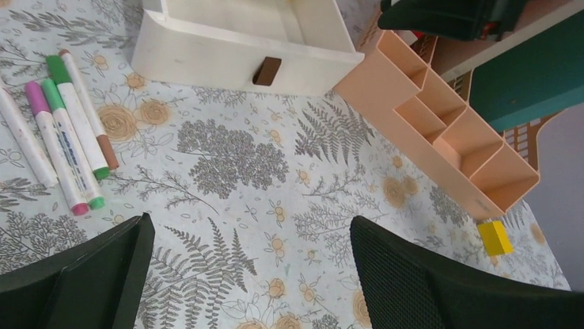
Work out how far left or right the marker located at (39, 164) is from the claw. Answer in centimeters.
Answer:
Left: 16.8 cm.
Quick one: lateral offset from the jaws to the green cap located at (56, 65)? Answer in centimeters.
Answer:
Left: 17.6 cm.
Please report the distance between the fingertips and the peach organizer located at (392, 89). Answer in centimeters.
Answer:
37.8 cm.
